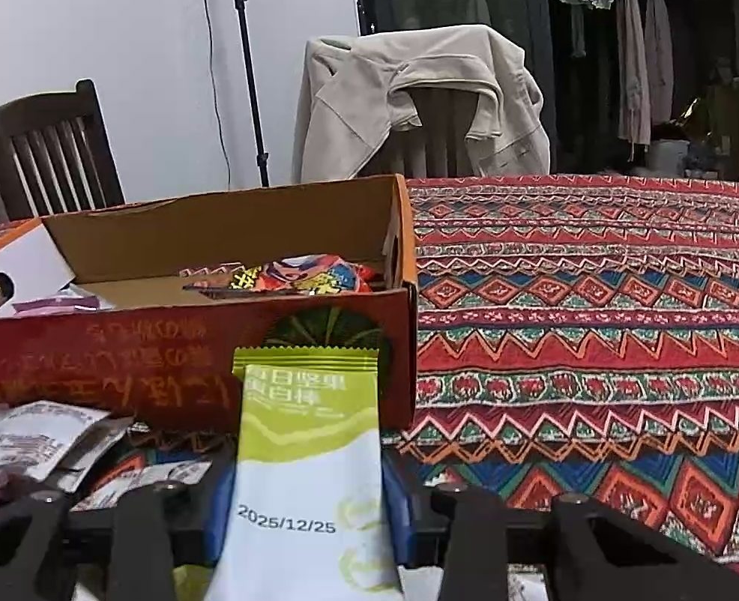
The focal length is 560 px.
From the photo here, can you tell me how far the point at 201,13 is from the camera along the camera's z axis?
1.61 meters

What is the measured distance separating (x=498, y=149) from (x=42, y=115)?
971 mm

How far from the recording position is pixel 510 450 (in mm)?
230

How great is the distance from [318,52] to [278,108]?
28.24 inches

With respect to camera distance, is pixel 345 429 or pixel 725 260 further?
pixel 725 260

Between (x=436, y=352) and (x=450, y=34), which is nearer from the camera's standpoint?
(x=436, y=352)

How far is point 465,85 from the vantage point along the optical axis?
1115 mm

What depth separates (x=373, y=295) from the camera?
0.723 ft

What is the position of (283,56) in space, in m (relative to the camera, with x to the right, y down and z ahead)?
(-0.276, -0.839, 1.766)

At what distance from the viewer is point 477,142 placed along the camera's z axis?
3.803 feet

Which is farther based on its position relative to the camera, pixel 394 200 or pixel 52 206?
pixel 52 206

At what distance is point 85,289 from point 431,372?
329 millimetres

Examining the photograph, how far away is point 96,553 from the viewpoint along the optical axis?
7.8cm

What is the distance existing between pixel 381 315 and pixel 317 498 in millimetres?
119

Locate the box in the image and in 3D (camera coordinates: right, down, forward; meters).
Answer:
[85,366], at (-0.134, 0.031, 0.238)

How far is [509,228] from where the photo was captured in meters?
0.51

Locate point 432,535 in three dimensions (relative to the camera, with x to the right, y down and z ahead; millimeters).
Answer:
(11, 40, 89)

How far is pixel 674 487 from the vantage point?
193 millimetres
